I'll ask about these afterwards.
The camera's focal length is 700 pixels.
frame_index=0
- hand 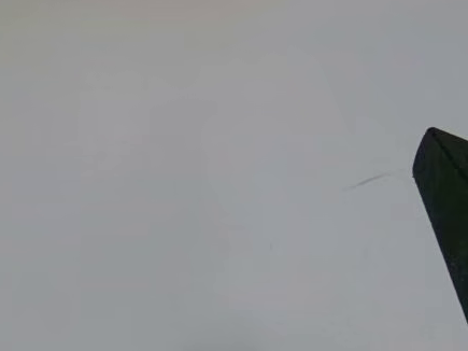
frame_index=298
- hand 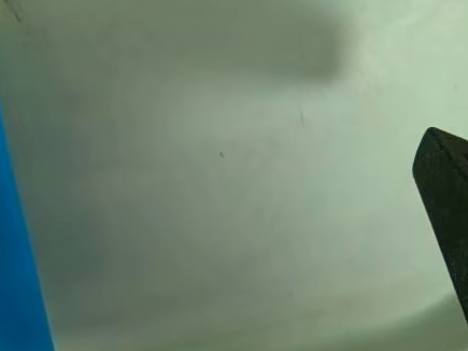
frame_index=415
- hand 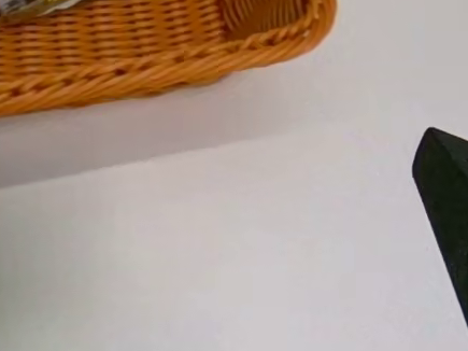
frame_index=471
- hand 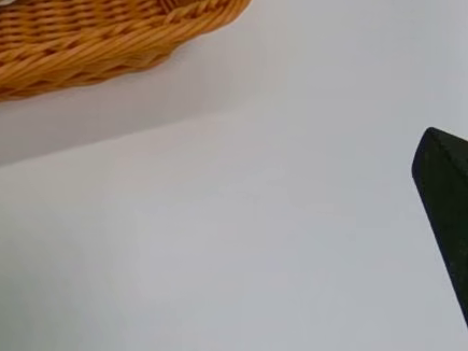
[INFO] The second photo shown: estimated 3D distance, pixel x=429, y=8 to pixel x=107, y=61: 63 millimetres.
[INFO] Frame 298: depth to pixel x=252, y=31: 136 millimetres.
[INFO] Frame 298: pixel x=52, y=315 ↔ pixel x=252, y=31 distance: 81 millimetres.
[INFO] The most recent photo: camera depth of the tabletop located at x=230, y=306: 396 millimetres.
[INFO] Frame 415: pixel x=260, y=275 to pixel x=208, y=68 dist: 125 millimetres.
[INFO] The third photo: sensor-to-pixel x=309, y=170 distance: 432 millimetres.
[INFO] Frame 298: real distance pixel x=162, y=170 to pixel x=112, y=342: 52 millimetres.
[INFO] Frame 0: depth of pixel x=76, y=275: 234 millimetres.
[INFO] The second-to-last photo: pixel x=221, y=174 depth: 422 millimetres.
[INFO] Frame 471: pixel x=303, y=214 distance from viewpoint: 423 millimetres.
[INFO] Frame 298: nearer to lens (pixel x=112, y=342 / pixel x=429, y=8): Pixel x=429, y=8.
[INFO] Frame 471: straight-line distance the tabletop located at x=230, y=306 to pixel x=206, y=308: 14 millimetres.
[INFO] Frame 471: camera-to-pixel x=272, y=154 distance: 437 millimetres.
